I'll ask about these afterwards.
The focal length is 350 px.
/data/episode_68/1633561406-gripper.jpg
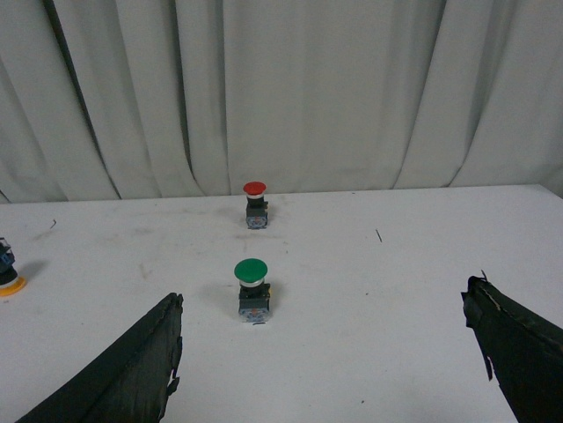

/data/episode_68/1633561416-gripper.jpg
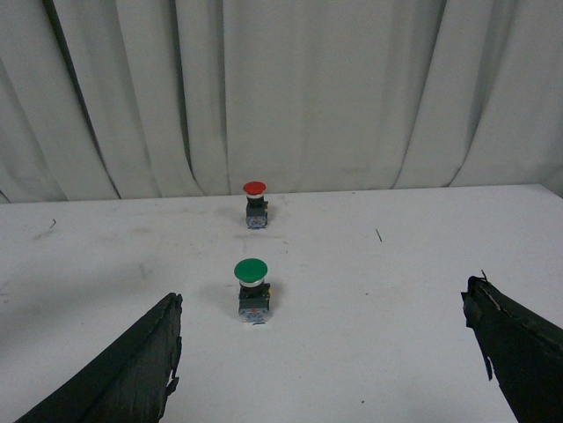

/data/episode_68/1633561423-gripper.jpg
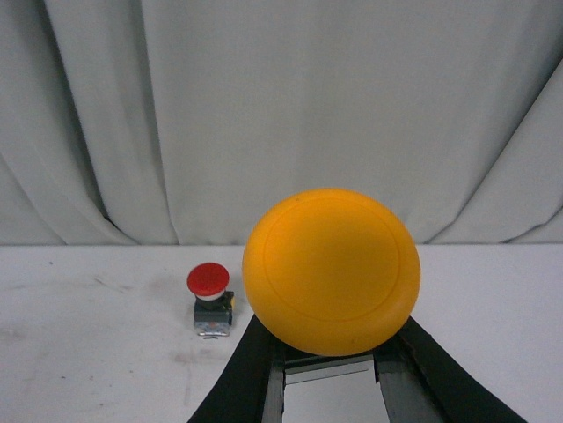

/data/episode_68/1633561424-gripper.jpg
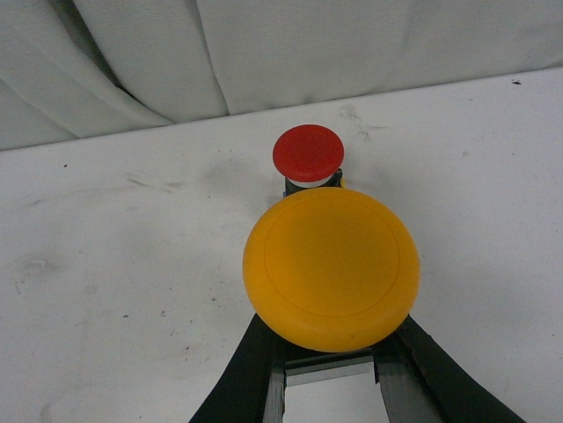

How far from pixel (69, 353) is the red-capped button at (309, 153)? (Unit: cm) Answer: 19.5
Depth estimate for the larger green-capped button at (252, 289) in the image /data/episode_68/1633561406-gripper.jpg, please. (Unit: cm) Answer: 39.7
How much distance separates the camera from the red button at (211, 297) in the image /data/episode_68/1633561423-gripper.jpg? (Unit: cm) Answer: 31.1
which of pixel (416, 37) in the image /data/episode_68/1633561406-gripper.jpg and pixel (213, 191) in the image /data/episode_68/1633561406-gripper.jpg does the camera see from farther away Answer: pixel (213, 191) in the image /data/episode_68/1633561406-gripper.jpg
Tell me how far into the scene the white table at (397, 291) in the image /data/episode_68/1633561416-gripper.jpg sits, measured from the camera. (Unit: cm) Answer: 47.2
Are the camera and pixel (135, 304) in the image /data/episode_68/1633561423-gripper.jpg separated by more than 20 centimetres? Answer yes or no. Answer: yes
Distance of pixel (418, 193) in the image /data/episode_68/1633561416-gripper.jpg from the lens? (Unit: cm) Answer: 70.7
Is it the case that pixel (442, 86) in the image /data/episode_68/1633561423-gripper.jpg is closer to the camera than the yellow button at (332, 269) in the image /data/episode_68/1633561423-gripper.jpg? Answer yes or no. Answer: no
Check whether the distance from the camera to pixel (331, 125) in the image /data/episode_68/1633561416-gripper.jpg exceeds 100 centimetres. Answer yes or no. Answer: no
